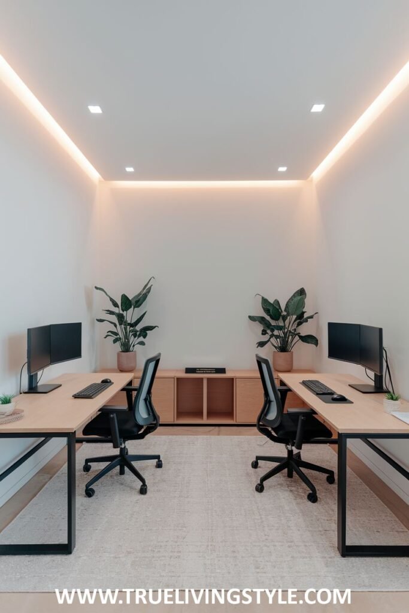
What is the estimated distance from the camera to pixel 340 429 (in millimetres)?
2107

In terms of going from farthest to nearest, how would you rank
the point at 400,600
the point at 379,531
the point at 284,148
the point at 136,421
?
the point at 284,148 > the point at 136,421 > the point at 379,531 > the point at 400,600

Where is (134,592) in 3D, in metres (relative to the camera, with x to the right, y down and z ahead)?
(-0.37, 1.50, 1.88)

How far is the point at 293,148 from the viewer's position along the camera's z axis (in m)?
3.91

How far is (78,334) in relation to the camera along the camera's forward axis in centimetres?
363

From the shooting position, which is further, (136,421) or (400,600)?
(136,421)

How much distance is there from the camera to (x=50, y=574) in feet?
6.59

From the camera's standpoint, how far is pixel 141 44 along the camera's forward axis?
93.1 inches

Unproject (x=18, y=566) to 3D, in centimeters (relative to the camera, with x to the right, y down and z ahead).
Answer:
(-108, 151, 207)

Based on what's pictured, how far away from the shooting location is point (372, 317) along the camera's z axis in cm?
331

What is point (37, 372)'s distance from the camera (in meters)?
3.05

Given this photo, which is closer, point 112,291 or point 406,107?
point 406,107

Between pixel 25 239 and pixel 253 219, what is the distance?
10.1 ft

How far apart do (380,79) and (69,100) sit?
8.16ft

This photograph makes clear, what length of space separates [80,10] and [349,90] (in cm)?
204

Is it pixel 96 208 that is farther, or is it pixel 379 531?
pixel 96 208

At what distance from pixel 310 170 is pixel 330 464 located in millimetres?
3430

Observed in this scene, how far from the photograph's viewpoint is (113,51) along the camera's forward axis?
242 cm

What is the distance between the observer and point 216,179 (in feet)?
15.9

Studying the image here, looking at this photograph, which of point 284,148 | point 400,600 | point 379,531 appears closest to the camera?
point 400,600

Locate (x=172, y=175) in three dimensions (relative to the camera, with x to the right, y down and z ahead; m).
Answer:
(-0.42, -1.71, 4.68)

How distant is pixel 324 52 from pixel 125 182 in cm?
330

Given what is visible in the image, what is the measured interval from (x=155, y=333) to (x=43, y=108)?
2926 mm
